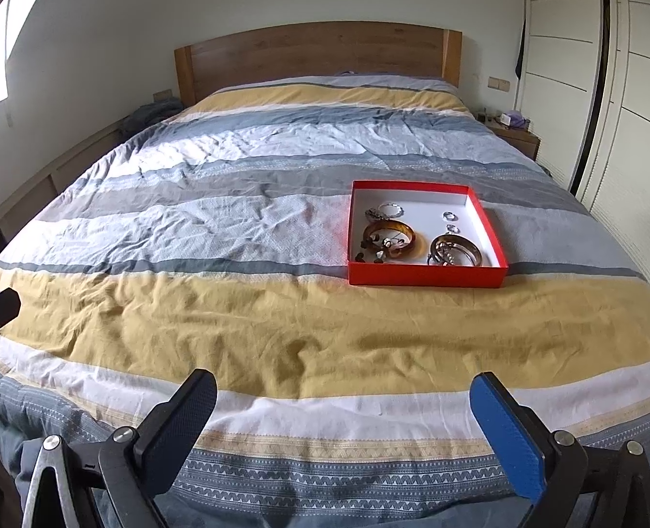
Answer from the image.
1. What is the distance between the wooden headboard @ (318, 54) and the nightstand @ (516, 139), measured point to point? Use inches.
Close to 51.7 inches.
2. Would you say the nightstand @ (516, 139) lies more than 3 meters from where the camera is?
no
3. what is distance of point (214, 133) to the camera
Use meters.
Point (214, 133) sits about 1.028 meters away.
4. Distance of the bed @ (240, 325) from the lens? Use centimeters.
About 31.6 centimeters from the camera.
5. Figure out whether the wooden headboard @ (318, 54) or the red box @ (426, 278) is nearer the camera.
Pretty sure it's the red box.
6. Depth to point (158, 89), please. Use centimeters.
I'd say 168.2 centimeters.
